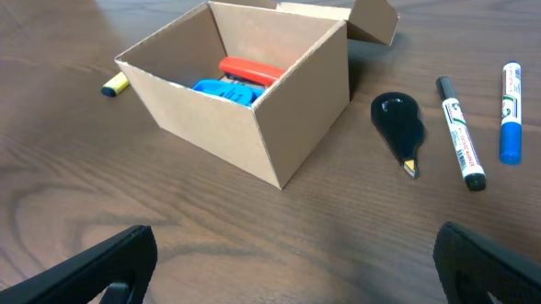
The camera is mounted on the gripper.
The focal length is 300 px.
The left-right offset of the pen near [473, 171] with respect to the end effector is 14 centimeters to the right.
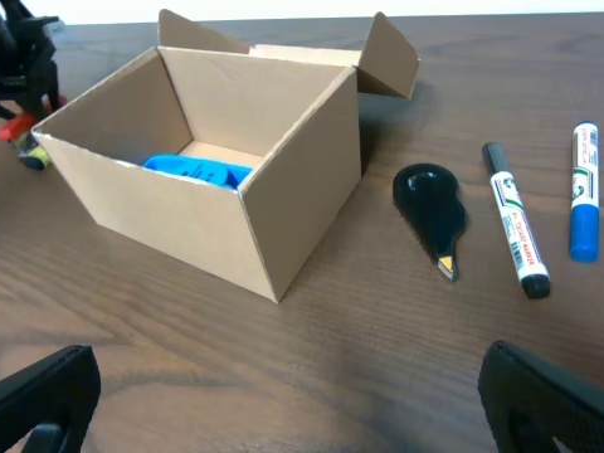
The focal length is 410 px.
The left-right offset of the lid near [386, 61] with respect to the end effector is 7 centimeters to the right.
